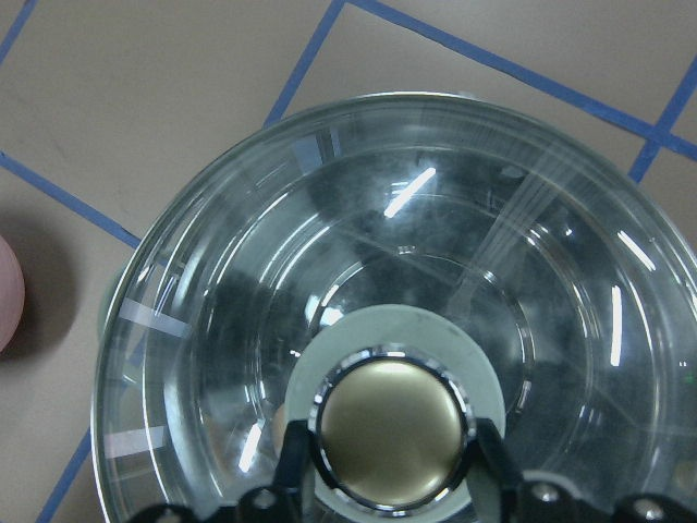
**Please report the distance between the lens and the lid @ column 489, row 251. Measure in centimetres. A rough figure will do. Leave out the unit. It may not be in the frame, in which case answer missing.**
26

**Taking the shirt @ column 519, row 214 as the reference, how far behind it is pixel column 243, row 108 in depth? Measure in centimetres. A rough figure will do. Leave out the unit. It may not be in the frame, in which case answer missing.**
missing

